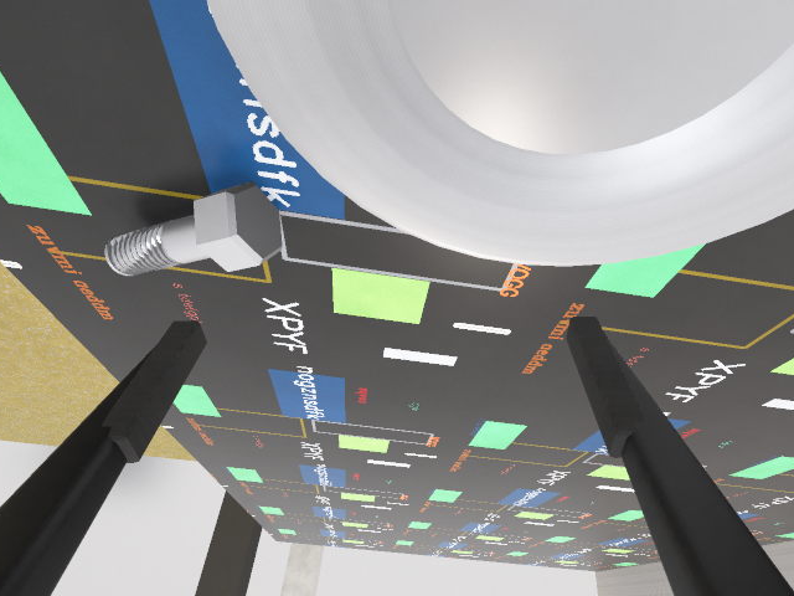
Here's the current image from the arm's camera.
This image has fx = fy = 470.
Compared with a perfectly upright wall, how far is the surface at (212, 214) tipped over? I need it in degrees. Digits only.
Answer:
30
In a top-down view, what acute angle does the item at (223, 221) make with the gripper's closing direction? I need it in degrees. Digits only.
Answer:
21
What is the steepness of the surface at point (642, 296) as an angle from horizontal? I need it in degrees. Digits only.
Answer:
0
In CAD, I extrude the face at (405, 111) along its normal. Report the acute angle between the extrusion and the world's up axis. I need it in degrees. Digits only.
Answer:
21
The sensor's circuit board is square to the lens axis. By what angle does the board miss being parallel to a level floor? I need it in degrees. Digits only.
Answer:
56
